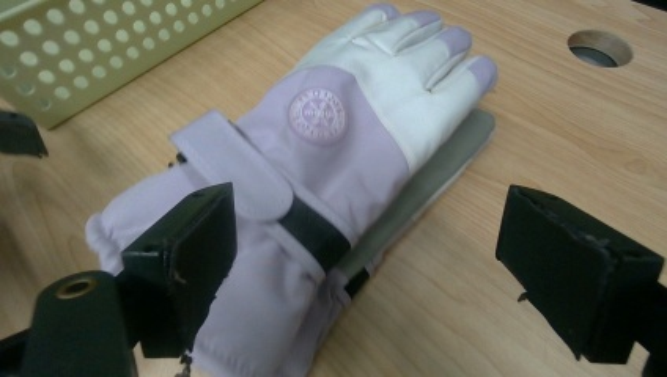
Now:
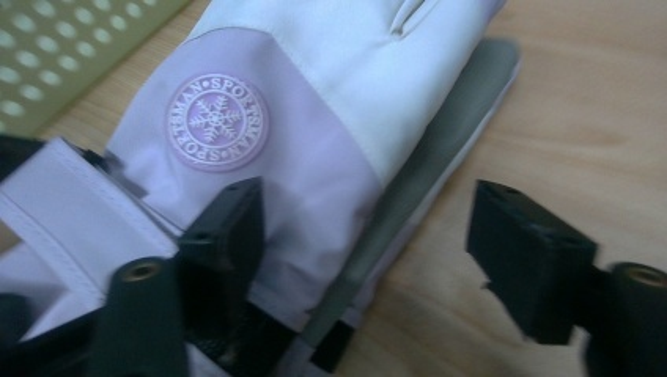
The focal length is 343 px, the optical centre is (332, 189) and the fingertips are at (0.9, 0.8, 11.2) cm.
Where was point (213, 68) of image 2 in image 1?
[321, 85]
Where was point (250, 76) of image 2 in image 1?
[340, 96]
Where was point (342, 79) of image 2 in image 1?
[392, 109]
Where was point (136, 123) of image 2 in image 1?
[263, 109]
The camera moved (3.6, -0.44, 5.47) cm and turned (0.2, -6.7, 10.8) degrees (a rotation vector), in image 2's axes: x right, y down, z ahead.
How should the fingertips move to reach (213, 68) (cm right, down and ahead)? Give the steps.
Same point in image 1: (321, 85)
Lens distortion: small
Without the rotation = (321, 85) rotated by (-0.2, 6.7, -10.8) degrees = (342, 86)
Disparity in x = 342 − 213 = 129 px
Pixels from centre = 342 − 332 = 10 px
Depth = (focal length × move right − pixels from centre × move ahead) / disparity = (343 × 3.6 − 10 × 5.47) / 129 = (1234.8 − 54.7) / 129 = 1180.1 / 129 = 9.1 cm
Right of the camera = (x − centre x) × depth / focal length = (213 − 332) × 9.1 / 343 = -3.2 cm
Down from the camera = (y − centre y) × depth / focal length = (68 − 189) × 9.1 / 343 = -3.2 cm
Offset = (right, down, depth) − fingertips = (-3.2, -3.2, 9.1) − (0.9, 0.8, 11.2) = (-4.1, -4.0, -2.1) cm
Between the fingers? no
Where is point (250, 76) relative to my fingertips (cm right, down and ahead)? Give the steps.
Same point in image 1: (340, 96)
Lens distortion: small
Without the rotation = (340, 96) rotated by (-0.2, 6.7, -10.8) degrees = (363, 93)
Disparity in x = 363 − 250 = 113 px
Pixels from centre = 363 − 332 = 31 px
Depth = (focal length × move right − pixels from centre × move ahead) / disparity = (343 × 3.6 − 31 × 5.47) / 113 = (1234.8 − 169.57) / 113 = 1065.23 / 113 = 9.4 cm
Right of the camera = (x − centre x) × depth / focal length = (250 − 332) × 9.4 / 343 = -2.2 cm
Down from the camera = (y − centre y) × depth / focal length = (76 − 189) × 9.4 / 343 = -3.1 cm
Offset = (right, down, depth) − fingertips = (-2.2, -3.1, 9.4) − (0.9, 0.8, 11.2) = (-3.1, -3.9, -1.8) cm
Between the fingers? no
